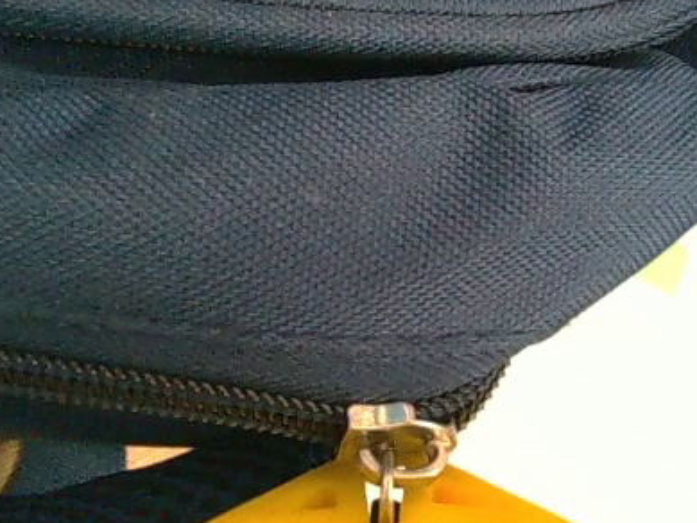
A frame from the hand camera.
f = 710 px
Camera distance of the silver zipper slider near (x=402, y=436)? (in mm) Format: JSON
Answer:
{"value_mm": 83}
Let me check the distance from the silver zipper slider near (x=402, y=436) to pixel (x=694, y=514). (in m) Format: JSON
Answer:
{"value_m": 0.235}
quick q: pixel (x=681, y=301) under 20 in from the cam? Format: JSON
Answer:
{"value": true}
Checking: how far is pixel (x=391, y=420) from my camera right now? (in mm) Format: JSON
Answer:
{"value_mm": 81}
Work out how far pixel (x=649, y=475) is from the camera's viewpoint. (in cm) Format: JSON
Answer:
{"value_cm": 25.9}
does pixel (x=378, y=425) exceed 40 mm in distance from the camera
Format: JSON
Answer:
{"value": true}
